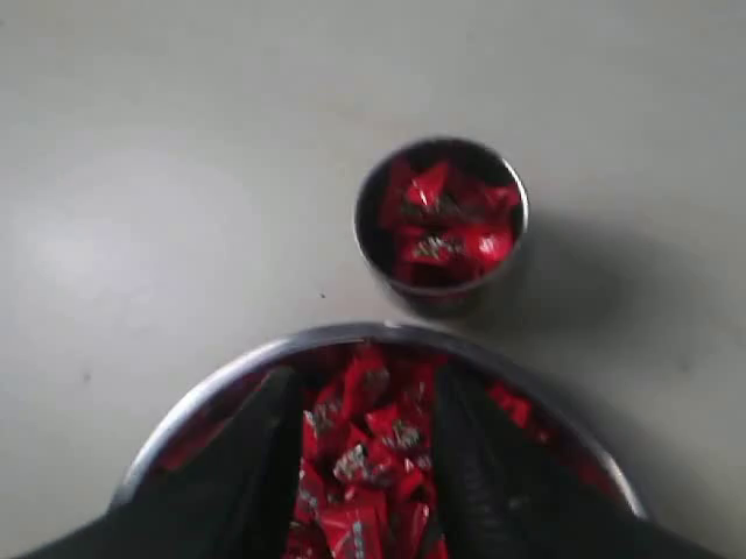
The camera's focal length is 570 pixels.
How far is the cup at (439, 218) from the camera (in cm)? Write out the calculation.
Actual size ~ 6.5 cm
Edge pixels: (378, 165), (503, 274)
Size in the image = sqrt((503 - 378)**2 + (274 - 165)**2) = 166 px
Distance from the camera = focal length * actual size / size in the image = 570 * 6.5 / 166 = 22.3 cm
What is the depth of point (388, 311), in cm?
28.8
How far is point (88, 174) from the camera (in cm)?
35.5
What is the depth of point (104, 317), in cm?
32.3
